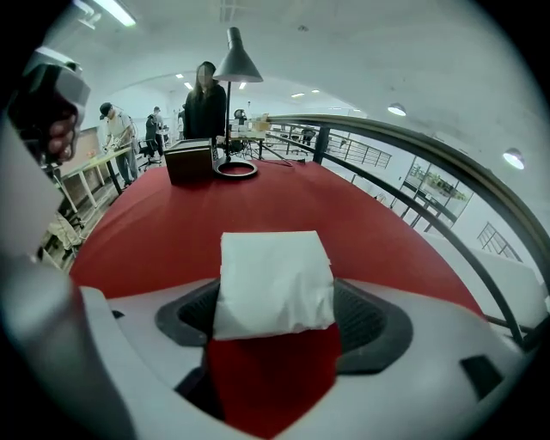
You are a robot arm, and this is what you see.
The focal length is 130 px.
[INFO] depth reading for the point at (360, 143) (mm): 4305
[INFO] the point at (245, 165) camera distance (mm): 470
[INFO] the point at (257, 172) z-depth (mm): 441
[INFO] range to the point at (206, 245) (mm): 187
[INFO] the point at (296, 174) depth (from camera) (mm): 478
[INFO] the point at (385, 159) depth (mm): 4652
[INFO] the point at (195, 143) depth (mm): 380
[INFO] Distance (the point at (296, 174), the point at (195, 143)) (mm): 386
